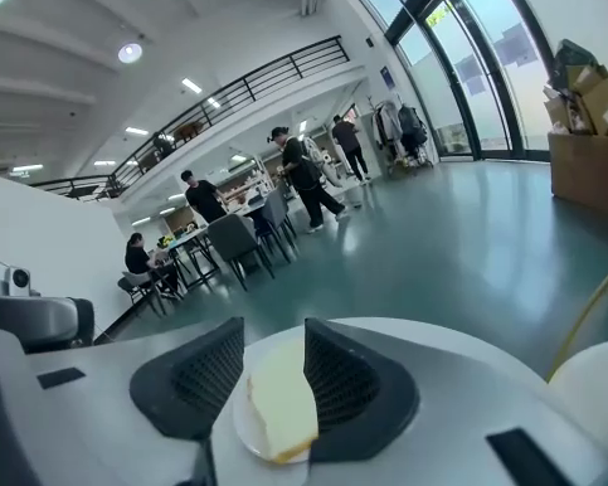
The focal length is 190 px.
**Say which is more distant from the camera: pixel <214, 291> or pixel <258, 98>.**
pixel <258, 98>

**Say which is more distant from the camera: pixel <327, 226> or pixel <243, 223>.**
pixel <327, 226>

**Say which is more distant from the camera: pixel <122, 84> or pixel <230, 296>.**
pixel <122, 84>

**Depth of pixel <186, 237> from the viewer?**
7.9 ft

**dist pixel <122, 84> to pixel <186, 237>?**
17.6 ft

